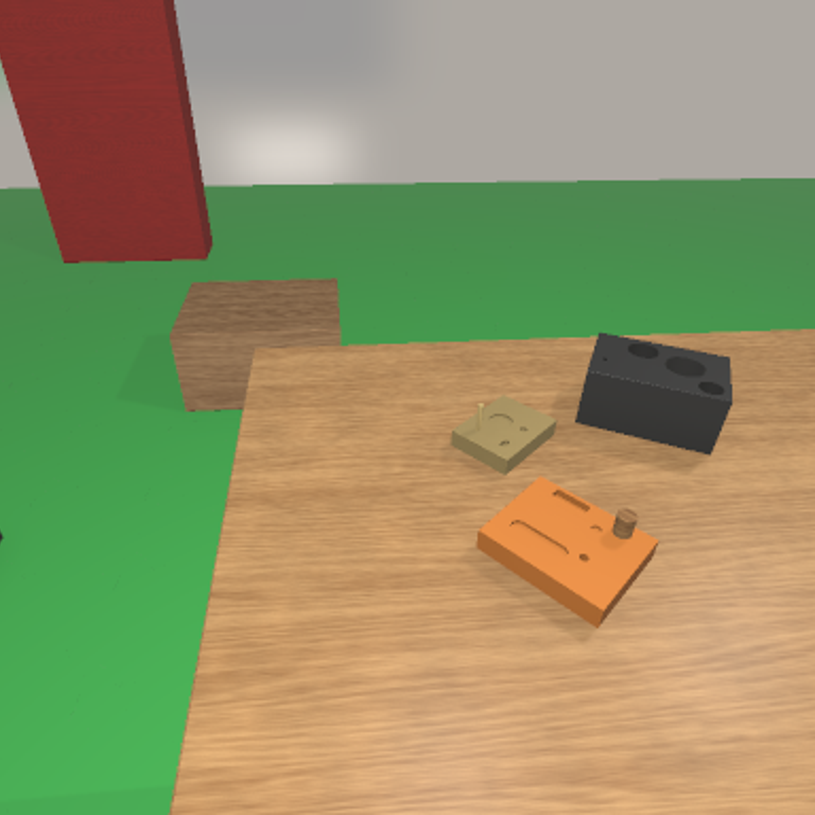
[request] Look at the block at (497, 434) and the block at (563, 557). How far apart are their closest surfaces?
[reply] 39 mm
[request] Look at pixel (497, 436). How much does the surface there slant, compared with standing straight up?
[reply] 87°
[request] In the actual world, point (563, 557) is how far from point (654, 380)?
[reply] 258 mm
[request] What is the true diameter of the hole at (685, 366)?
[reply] 46 mm
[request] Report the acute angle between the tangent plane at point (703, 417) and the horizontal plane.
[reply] 90°
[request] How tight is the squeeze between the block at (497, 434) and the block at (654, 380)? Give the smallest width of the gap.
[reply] 40 mm
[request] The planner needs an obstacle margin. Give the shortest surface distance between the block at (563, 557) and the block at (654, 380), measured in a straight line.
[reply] 144 mm
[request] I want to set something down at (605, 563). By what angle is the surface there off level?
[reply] 0°
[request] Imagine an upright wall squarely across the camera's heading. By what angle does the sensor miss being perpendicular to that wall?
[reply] 55°
